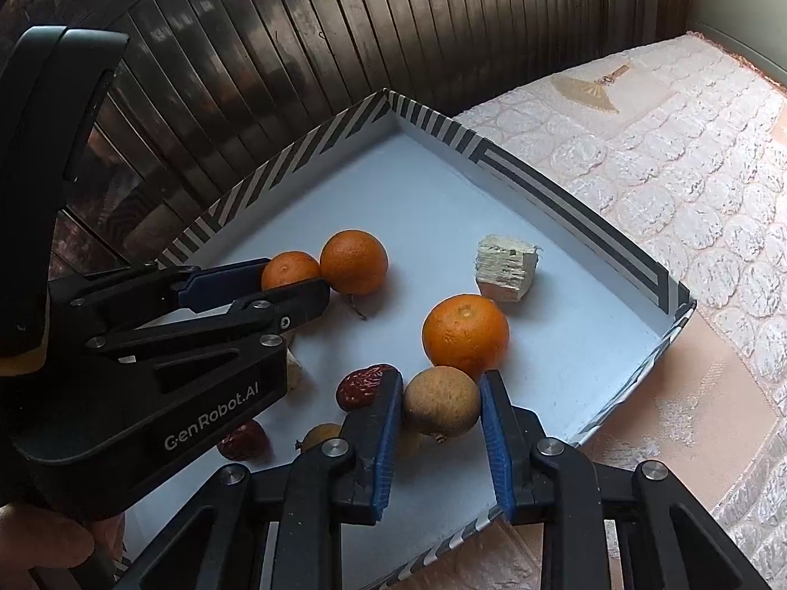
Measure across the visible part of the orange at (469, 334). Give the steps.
Real span ≈ 3.3 cm
Edges: (426, 318), (506, 348)
Span in the image = √((506 - 426)² + (348 - 318)²) = 85 px
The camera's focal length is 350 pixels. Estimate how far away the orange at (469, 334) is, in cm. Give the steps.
Depth = focal length · real span / span in the image = 350 · 3.3 / 85 = 13.6 cm
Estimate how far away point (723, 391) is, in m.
0.115
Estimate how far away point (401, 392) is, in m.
0.115
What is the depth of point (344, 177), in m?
0.223
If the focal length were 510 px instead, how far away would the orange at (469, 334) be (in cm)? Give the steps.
Depth = focal length · real span / span in the image = 510 · 3.3 / 85 = 19.8 cm
